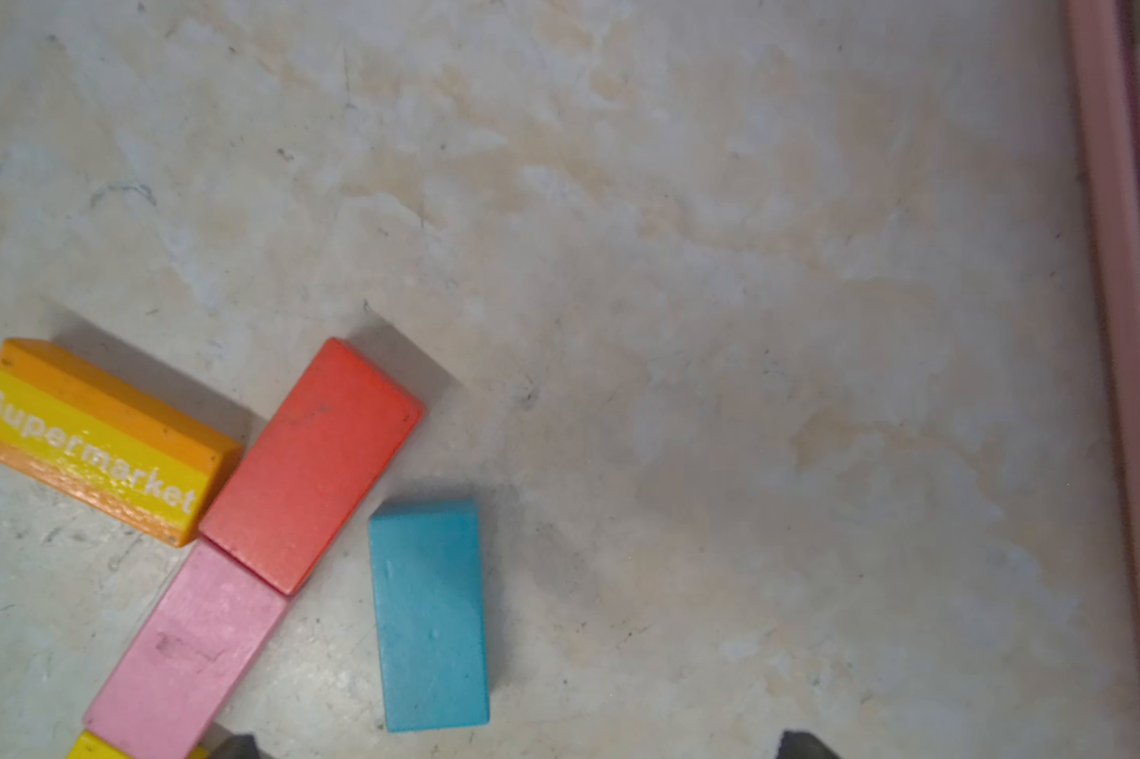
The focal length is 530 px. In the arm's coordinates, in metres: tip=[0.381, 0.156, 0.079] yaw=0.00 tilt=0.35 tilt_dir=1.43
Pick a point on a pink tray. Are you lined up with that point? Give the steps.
Pink tray: pixel (1125, 352)
Spot straight below the gripper: (517, 590)
Offset right in the image ≈ 0.176 m
Offset up in the image ≈ 0.066 m
Image right, in the arm's axes = (cos(yaw), sin(yaw)) = (cos(0.00), sin(0.00)) = (1.000, 0.000)
Image up, in the arm's axes = (-sin(yaw), cos(yaw)) = (0.000, 1.000)
Move = offset right × image right + offset up × image up = 0.176 × (1.000, 0.000) + 0.066 × (0.000, 1.000) = (0.176, 0.066) m
New position = tip + move = (0.381, 0.156) + (0.176, 0.066) = (0.557, 0.222) m
Distance to move = √(0.176² + 0.066²) = 0.188 m
Lined up (within 0.02 m)? 0.188 ≥ 0.02, so no
